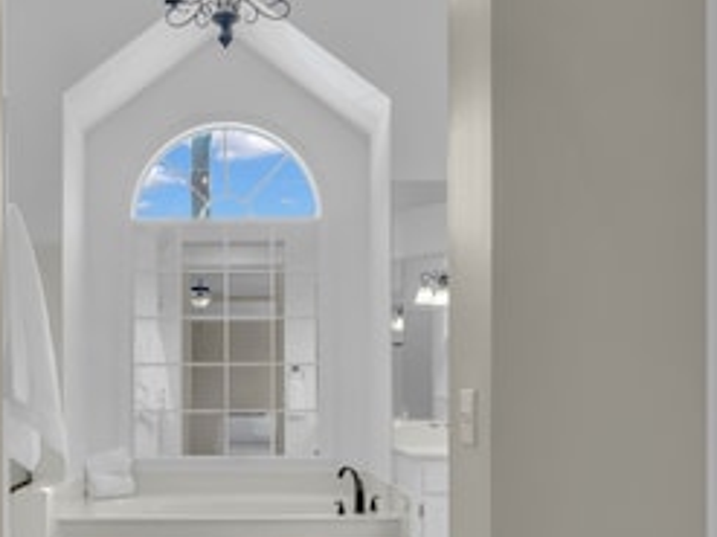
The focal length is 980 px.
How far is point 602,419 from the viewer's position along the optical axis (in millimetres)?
1880

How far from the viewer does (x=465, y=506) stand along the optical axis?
2.19 m

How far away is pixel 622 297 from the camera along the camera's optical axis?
1883 millimetres

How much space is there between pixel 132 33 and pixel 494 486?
4.71 meters

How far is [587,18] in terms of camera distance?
6.57 feet

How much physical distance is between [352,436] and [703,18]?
14.9 feet

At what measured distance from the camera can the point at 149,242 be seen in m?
6.19

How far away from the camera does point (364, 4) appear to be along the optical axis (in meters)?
6.17

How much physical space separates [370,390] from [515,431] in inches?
158

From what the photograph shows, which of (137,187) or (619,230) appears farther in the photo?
(137,187)

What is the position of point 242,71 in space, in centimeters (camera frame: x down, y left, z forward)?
(-123, 75, 635)

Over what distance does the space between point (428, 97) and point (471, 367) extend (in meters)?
3.94

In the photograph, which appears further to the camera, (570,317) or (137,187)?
(137,187)

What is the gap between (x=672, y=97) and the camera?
1878 millimetres

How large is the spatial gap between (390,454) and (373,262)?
3.89ft

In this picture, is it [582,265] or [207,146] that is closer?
[582,265]

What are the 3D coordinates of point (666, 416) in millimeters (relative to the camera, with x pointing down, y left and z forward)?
(272, -546, 1814)

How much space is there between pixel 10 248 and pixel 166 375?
315 cm

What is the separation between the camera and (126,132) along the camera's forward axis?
6.23 metres

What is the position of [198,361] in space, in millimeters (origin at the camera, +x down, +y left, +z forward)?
(596, 1026, 6159)

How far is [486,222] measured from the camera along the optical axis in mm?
2114
